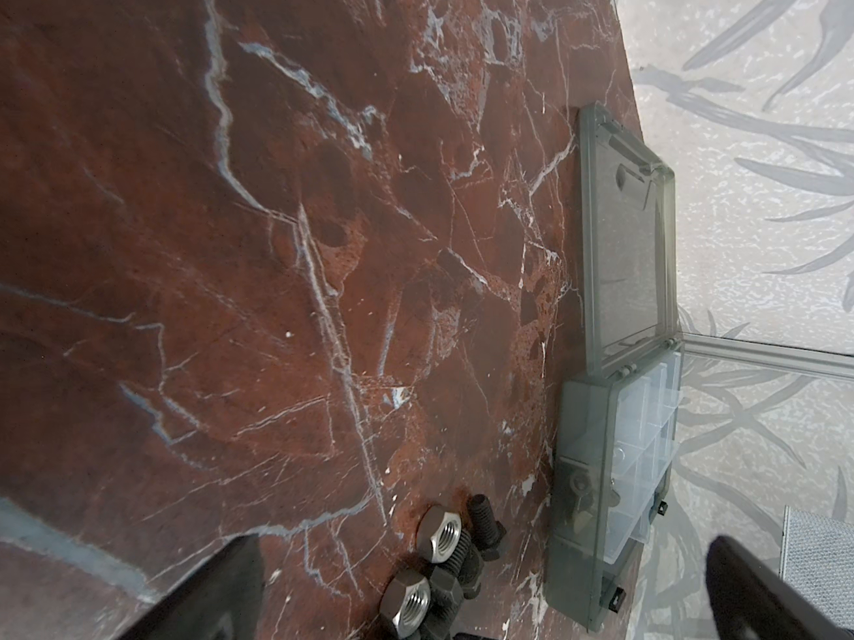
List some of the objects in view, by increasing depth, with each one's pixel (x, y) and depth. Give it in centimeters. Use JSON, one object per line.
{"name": "silver hex nut", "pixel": [405, 603], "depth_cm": 20.9}
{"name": "black bolt", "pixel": [446, 590], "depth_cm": 22.3}
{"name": "silver hex nut", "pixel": [439, 531], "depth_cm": 22.6}
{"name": "black bolt", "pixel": [470, 574], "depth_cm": 24.5}
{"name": "black bolt", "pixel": [489, 534], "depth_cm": 26.5}

